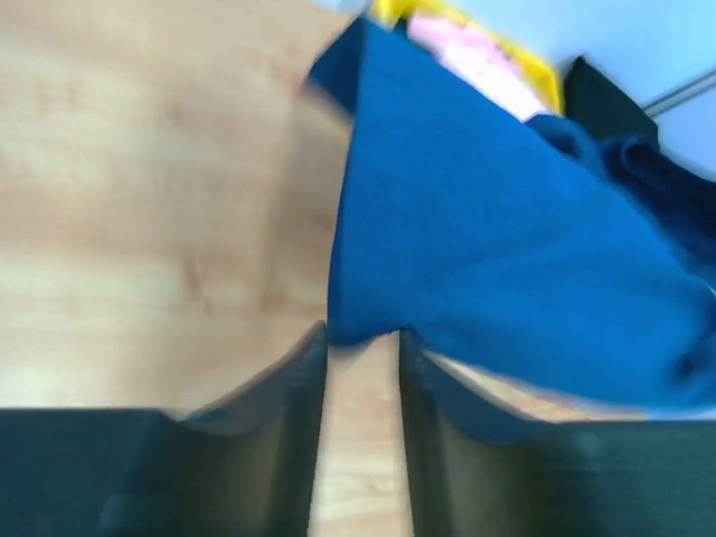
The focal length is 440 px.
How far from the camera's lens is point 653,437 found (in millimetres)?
32

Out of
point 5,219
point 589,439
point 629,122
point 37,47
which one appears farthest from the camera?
point 629,122

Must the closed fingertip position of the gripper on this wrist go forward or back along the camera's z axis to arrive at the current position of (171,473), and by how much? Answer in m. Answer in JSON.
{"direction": "back", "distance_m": 0.115}

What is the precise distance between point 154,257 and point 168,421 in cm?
42.8

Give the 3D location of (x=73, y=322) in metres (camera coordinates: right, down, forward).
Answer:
(-0.251, 0.044, 0.371)

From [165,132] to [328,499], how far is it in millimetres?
417

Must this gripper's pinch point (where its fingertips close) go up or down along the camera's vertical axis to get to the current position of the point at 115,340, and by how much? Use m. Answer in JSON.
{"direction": "down", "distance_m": 0.041}

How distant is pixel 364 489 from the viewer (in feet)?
1.544

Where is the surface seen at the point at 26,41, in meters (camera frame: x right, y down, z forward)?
(-0.317, -0.215, 0.404)

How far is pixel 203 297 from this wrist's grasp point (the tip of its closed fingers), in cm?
32.5

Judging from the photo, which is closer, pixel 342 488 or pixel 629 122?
pixel 342 488

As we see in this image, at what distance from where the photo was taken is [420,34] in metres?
0.605

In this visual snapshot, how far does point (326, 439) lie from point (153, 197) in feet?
0.998

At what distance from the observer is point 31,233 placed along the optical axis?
371 mm

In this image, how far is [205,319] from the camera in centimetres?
42.8

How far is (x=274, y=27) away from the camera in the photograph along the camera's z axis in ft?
1.824

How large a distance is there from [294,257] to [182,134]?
0.577 ft

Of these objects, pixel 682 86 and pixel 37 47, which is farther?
pixel 682 86

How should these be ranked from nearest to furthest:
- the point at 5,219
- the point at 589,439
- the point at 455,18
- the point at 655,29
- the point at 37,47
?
the point at 589,439 → the point at 5,219 → the point at 37,47 → the point at 455,18 → the point at 655,29

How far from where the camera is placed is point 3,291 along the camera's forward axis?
352mm

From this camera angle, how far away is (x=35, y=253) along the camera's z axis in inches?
14.51

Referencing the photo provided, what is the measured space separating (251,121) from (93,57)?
163mm

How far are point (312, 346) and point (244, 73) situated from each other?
49.3 cm

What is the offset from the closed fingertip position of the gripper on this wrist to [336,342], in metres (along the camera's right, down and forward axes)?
(-0.009, 0.004, 0.002)

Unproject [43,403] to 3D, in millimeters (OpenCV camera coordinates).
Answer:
(-260, 106, 348)

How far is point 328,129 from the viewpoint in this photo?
1.839 feet

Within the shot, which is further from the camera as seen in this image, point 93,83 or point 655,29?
point 655,29
